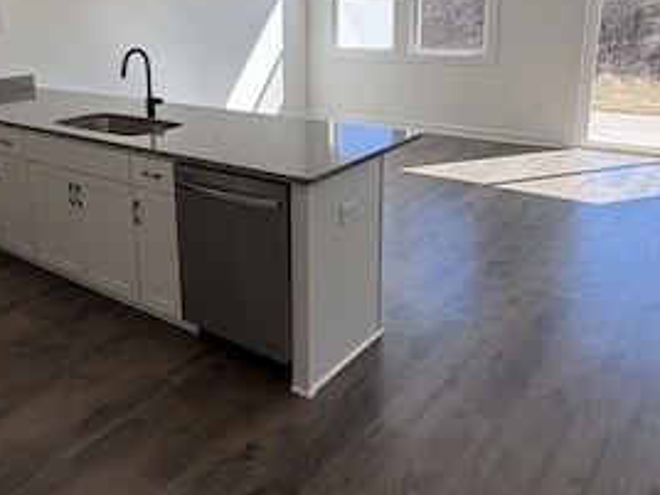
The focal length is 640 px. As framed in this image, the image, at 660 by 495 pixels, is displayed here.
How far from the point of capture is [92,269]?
3.31 meters

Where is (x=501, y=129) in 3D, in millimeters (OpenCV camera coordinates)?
(1709, -1273, 6727)

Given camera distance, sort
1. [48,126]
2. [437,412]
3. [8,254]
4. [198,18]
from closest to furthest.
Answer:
[437,412]
[48,126]
[8,254]
[198,18]

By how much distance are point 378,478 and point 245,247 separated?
94 cm

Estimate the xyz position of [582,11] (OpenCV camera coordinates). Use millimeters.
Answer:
(2270, -2207, 5907)

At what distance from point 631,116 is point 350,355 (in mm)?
4563

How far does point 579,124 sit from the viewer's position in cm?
632

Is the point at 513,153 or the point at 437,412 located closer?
the point at 437,412

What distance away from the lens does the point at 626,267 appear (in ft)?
12.9

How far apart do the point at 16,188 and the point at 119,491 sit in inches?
82.0

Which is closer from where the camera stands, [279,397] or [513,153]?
[279,397]

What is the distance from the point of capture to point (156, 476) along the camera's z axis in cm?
224

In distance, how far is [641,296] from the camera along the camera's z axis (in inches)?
141

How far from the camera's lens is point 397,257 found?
4.02 m

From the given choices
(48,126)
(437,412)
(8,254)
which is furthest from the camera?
(8,254)

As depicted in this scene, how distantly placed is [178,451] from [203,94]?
437 centimetres

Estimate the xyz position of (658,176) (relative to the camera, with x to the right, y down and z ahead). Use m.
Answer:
(2.62, -0.65, 5.56)

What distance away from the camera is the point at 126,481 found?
2211 millimetres

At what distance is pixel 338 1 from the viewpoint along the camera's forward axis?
725cm

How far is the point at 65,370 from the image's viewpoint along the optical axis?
9.04 feet

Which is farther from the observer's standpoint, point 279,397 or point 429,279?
point 429,279

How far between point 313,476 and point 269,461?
0.16m

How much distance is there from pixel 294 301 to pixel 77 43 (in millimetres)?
3379
